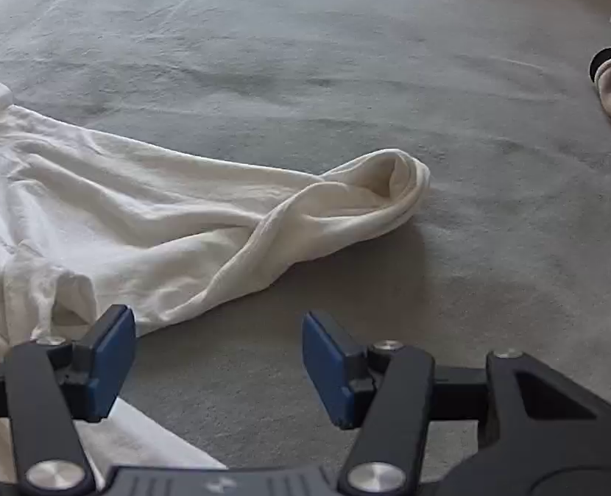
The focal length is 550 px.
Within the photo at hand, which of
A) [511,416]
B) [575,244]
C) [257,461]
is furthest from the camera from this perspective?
[575,244]

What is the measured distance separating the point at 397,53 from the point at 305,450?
1.103 feet

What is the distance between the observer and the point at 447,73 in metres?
0.41

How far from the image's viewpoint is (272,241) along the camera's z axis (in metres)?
0.26

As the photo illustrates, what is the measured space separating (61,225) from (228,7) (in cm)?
32.1

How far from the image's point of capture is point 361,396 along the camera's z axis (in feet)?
0.32

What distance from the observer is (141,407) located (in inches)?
8.57

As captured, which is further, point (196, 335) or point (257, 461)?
point (196, 335)

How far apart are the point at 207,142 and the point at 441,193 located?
0.15 metres

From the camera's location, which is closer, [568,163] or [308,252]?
[308,252]

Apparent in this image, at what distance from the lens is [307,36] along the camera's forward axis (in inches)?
17.93

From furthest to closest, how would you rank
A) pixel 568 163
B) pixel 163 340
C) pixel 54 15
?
pixel 54 15 → pixel 568 163 → pixel 163 340

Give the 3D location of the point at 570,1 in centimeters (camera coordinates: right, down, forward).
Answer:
(31.2, -26.3, 52.4)

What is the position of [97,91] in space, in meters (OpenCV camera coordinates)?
(-0.164, -0.123, 0.400)

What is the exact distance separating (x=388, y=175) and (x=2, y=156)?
261 millimetres

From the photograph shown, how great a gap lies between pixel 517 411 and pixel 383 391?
0.02 meters

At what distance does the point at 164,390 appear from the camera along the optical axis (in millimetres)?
225

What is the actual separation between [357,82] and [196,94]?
0.12 meters

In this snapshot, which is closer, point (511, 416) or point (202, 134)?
point (511, 416)

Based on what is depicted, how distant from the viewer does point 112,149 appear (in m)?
0.34

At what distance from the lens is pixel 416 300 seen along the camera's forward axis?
26.1 centimetres

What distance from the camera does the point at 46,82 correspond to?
413mm

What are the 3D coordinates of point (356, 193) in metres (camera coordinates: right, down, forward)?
(0.026, -0.027, 0.274)
